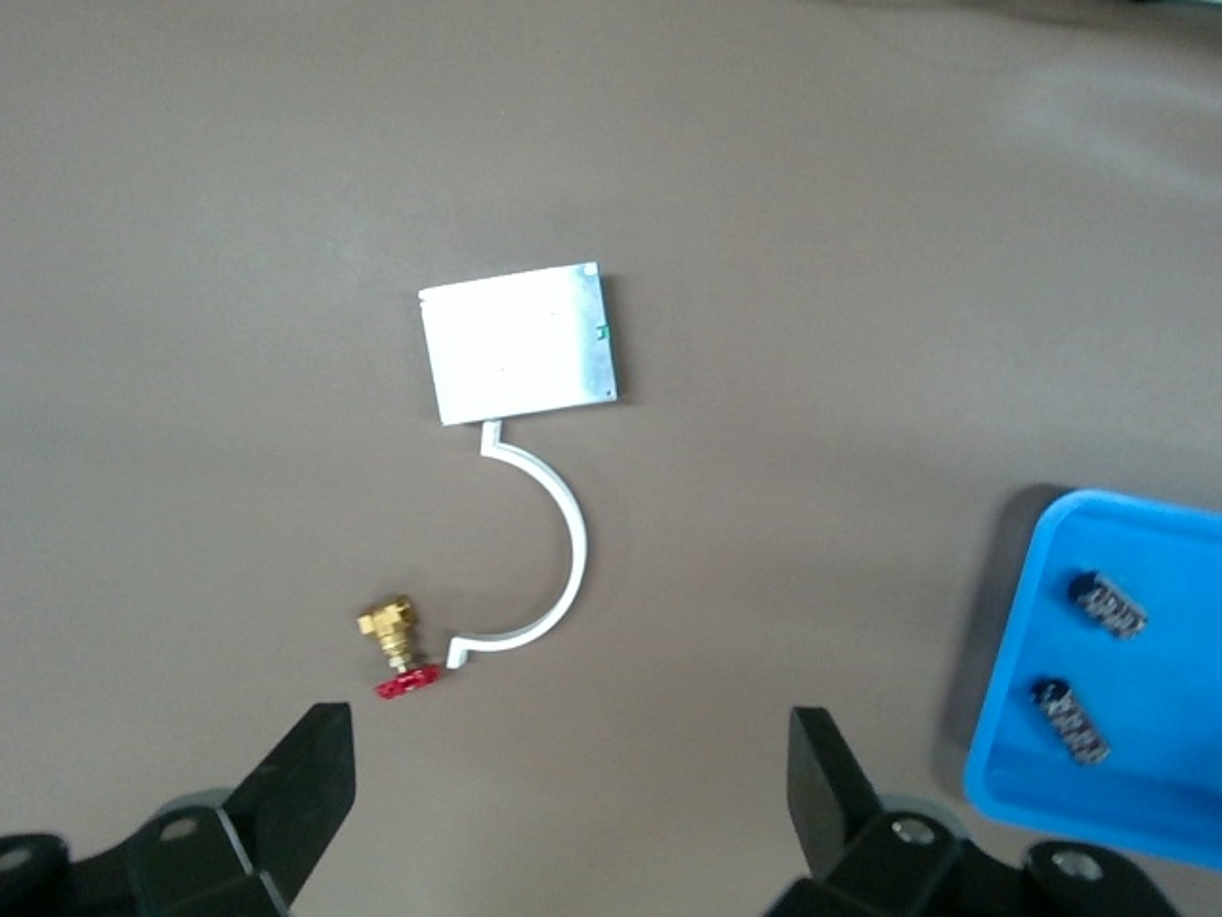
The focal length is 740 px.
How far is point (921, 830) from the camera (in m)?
0.103
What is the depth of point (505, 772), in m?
0.614
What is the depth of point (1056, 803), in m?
0.572
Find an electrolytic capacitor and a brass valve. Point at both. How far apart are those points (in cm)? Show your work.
Electrolytic capacitor: pixel (1054, 696), depth ≈ 55.2 cm
Brass valve: pixel (388, 621), depth ≈ 58.2 cm
Gap in the image plane ≈ 51.2 cm
Depth gap = 58.2 - 55.2 = 3.0 cm
Total distance = √(gap in the image plane² + depth gap²) = √(51.2² + 3.0²) = 51.3 cm
